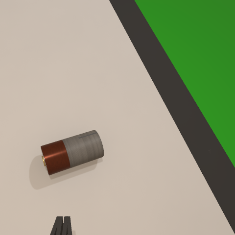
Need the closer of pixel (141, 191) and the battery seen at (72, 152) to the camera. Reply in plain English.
From the camera's viewpoint, the closer of pixel (141, 191) and the battery seen at (72, 152) is the battery seen at (72, 152).

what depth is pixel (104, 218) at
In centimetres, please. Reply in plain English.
The photo places pixel (104, 218) at a depth of 19.1 cm.

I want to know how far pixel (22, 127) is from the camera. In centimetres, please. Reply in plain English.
The camera sees pixel (22, 127) at a depth of 20.1 cm.

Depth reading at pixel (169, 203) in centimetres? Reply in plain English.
From the viewpoint of this photo, pixel (169, 203) is 21.2 cm away.

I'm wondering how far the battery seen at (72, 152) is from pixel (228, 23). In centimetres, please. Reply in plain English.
Pixel (228, 23) and the battery seen at (72, 152) sit about 203.6 cm from each other.

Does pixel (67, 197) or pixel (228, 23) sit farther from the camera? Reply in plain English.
Comparing how far pixel (67, 197) and pixel (228, 23) are from the camera, the farther is pixel (228, 23).

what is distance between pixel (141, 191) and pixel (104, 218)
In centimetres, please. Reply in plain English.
The estimated distance from pixel (104, 218) to pixel (141, 191) is 4.2 cm.

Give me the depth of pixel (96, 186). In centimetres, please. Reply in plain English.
Pixel (96, 186) has a depth from the camera of 19.9 cm.

